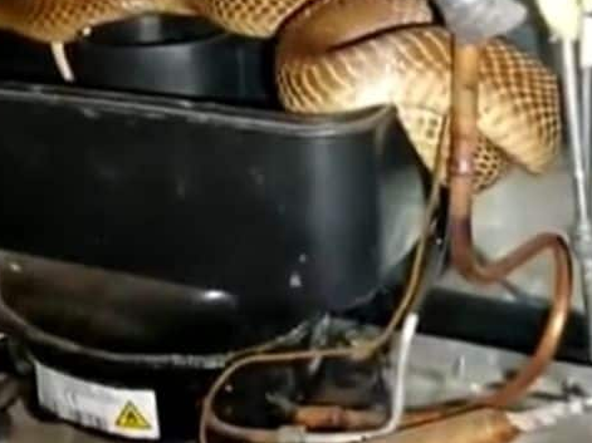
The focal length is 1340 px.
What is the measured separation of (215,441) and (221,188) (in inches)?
7.9

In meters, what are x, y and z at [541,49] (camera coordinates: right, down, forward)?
(0.14, -0.10, 0.77)

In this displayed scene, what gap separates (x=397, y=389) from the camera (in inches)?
28.4

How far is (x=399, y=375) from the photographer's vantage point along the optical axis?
2.33ft

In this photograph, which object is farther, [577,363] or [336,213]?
[577,363]

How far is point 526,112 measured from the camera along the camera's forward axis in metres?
0.68

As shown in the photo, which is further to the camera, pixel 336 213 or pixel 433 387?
pixel 433 387

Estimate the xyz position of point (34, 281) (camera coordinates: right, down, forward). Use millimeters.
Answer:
(-165, 38, 842)

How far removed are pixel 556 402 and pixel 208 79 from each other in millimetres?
271

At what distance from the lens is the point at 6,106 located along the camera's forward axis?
0.68 m

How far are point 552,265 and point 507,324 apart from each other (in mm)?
96

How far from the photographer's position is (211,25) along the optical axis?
76 cm

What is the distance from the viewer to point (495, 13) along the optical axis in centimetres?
59

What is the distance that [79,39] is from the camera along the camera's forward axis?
0.77 meters

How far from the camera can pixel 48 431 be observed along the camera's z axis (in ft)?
2.75

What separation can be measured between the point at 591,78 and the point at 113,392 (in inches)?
13.0

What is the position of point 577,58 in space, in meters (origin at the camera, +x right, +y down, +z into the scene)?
(0.14, -0.08, 0.65)

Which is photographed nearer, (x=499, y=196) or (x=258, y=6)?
(x=258, y=6)

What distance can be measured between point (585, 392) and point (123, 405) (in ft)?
0.91

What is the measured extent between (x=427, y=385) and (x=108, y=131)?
12.1 inches

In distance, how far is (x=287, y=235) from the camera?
65cm
